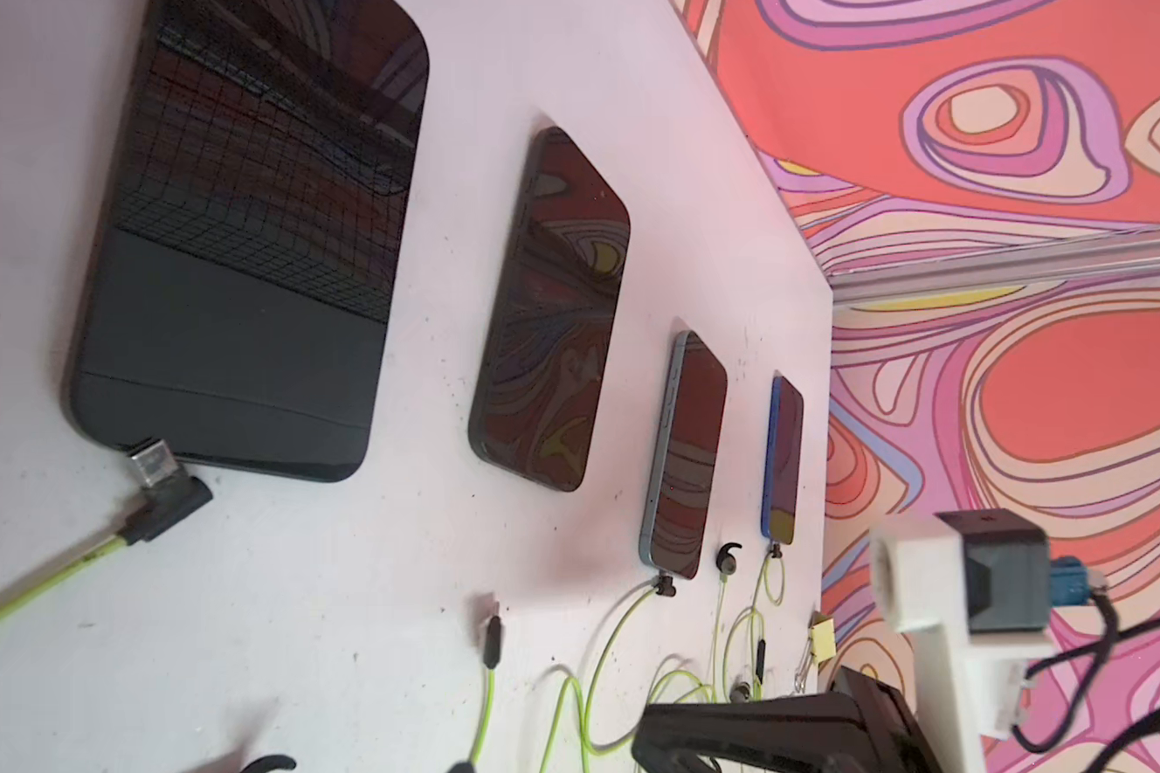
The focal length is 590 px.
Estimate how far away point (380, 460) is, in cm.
19.9
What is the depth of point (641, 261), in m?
0.35
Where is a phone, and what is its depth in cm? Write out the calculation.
Pixel: (694, 395)
Opposite edges: (666, 571), (703, 342)
Size in the image = √((703 - 666)² + (571 - 342)²) = 232 px
Real size ≈ 14.8 cm
Depth = focal length · real size / size in the image = 590 · 14.8 / 232 = 37.6 cm
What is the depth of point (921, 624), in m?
0.19
